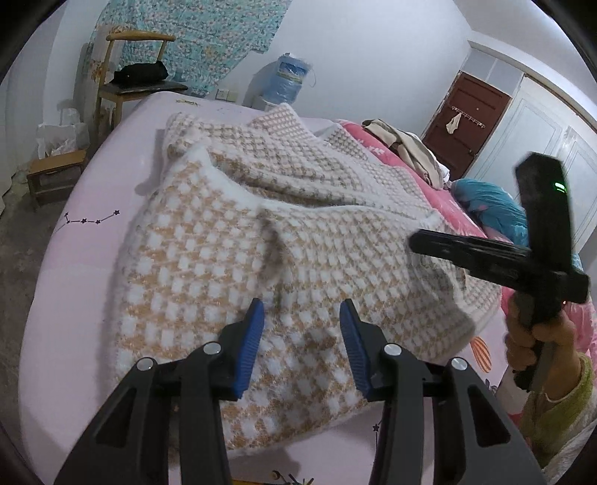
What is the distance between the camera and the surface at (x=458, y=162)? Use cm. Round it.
216 centimeters.

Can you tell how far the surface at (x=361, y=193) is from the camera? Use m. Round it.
0.25 meters.

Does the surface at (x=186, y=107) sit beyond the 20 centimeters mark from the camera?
Yes.

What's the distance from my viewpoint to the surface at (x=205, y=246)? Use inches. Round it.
5 inches.

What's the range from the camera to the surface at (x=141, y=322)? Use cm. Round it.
8 centimeters.

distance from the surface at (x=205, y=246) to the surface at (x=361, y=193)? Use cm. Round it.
19 centimeters.

